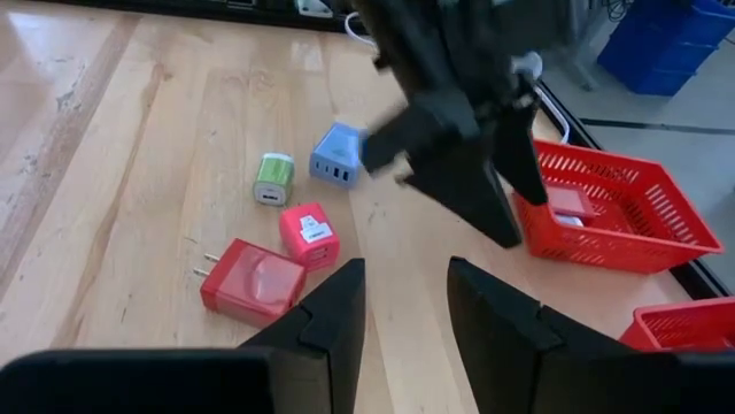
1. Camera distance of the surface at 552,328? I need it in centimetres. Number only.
6.3
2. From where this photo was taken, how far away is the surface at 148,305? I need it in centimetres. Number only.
23.9
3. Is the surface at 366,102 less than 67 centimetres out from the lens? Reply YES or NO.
YES
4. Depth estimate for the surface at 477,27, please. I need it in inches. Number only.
7.3
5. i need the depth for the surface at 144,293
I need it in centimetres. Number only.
24.3
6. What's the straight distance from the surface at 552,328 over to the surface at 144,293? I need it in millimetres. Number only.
258
